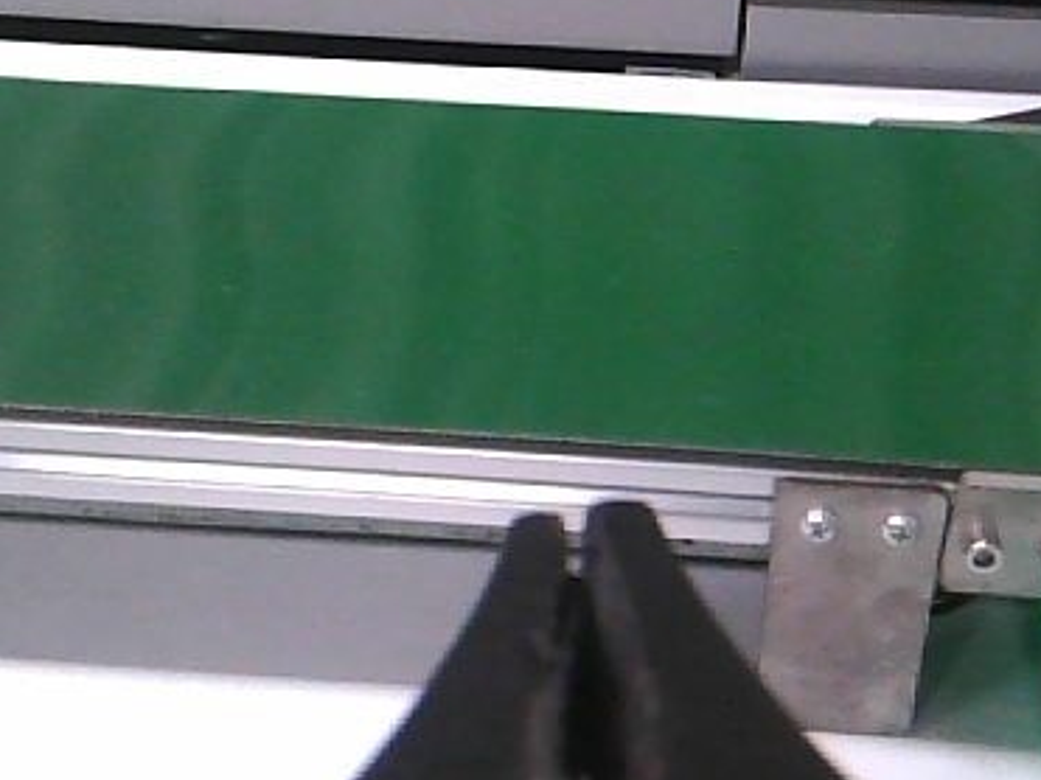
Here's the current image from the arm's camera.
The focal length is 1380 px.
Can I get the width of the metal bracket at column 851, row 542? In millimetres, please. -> 32 mm
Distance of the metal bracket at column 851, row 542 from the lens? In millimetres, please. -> 276 mm
